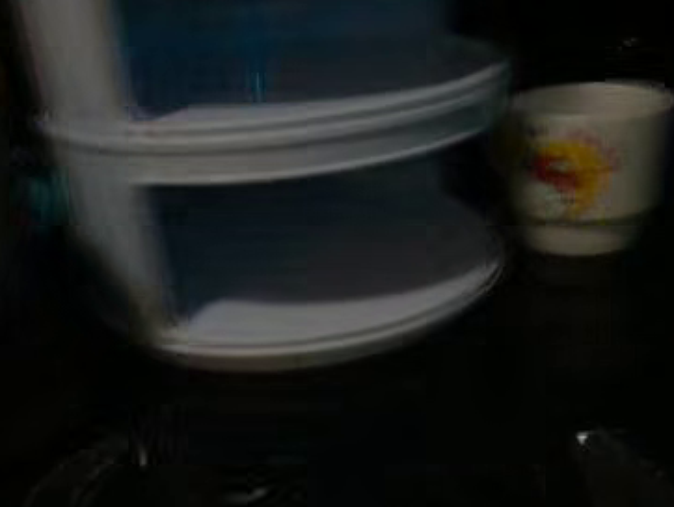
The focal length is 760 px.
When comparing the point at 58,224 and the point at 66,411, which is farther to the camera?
the point at 58,224

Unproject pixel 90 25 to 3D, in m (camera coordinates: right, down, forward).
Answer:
(-0.099, -0.091, 0.308)

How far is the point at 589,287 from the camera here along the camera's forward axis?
1.347ft

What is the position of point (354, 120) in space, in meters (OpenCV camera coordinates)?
(0.007, -0.054, 0.318)

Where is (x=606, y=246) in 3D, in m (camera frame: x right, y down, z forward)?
(0.155, -0.003, 0.442)

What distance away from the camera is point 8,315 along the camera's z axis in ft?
0.92

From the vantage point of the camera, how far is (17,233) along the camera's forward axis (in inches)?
10.96

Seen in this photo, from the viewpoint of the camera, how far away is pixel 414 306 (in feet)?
1.22

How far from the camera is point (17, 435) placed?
0.30 metres

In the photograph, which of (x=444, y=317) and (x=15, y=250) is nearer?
(x=15, y=250)

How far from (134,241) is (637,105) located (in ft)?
0.96

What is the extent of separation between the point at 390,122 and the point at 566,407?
0.14m

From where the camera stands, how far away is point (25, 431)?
303mm

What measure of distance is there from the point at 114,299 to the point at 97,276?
0.01 meters

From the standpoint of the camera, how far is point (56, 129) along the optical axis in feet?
1.14

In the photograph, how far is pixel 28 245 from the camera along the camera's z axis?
11.27 inches

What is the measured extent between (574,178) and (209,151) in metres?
0.21

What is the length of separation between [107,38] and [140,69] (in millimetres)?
21

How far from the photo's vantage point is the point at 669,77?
48.8 cm

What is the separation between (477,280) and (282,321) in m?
0.10
